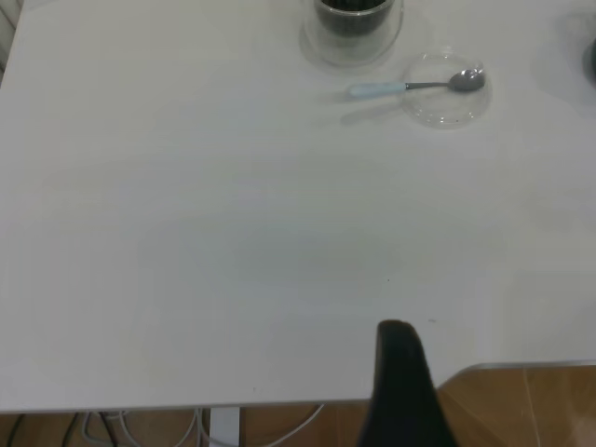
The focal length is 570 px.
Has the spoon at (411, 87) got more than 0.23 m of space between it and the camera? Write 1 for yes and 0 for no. 1
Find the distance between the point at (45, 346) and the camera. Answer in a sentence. The distance between the lens and the point at (45, 346) is 0.479 m.
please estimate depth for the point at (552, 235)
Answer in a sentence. The camera sees the point at (552, 235) at a depth of 0.501 m.
